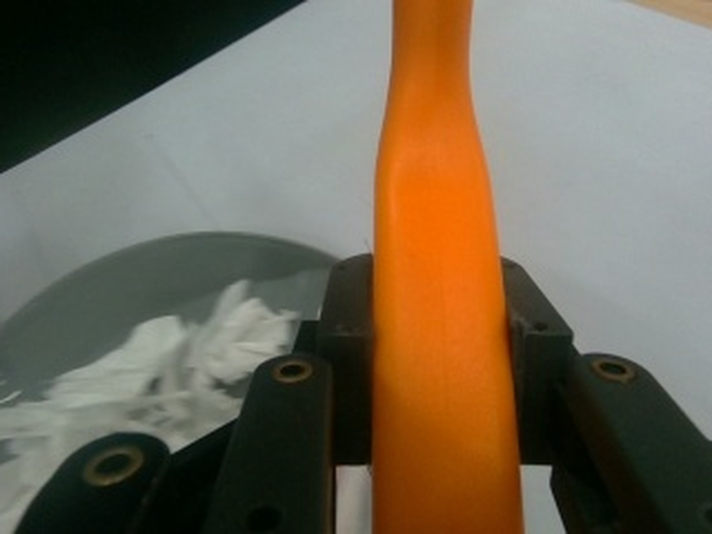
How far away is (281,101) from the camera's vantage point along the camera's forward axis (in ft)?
1.062

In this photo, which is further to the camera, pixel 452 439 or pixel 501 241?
pixel 501 241

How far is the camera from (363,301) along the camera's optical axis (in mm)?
88

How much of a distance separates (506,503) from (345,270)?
0.179 ft

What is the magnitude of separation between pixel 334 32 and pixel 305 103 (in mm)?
77

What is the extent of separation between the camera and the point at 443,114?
0.335 feet

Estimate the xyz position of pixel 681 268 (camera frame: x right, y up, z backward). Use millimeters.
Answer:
(138, 0, -197)

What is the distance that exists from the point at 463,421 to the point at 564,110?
0.788 feet

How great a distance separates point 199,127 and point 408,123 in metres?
0.261

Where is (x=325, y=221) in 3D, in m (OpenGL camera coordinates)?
(-0.015, 0.024, -0.257)

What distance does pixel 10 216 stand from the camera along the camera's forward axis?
31.9 centimetres

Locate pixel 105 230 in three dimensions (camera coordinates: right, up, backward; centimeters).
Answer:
(-14.7, 2.2, -29.3)

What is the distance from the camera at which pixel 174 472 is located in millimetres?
62

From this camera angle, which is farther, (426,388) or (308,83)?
(308,83)

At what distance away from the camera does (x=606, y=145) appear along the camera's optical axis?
24.2 centimetres

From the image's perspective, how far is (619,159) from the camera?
235 mm

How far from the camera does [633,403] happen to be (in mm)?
61

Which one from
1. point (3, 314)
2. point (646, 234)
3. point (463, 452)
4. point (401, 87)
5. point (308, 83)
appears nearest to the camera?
point (463, 452)

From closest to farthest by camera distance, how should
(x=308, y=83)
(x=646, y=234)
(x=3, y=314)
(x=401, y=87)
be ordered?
(x=401, y=87), (x=646, y=234), (x=3, y=314), (x=308, y=83)

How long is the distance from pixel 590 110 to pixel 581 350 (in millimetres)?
143

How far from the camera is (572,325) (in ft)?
0.639

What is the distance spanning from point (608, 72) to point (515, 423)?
26.7 cm

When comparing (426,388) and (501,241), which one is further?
(501,241)
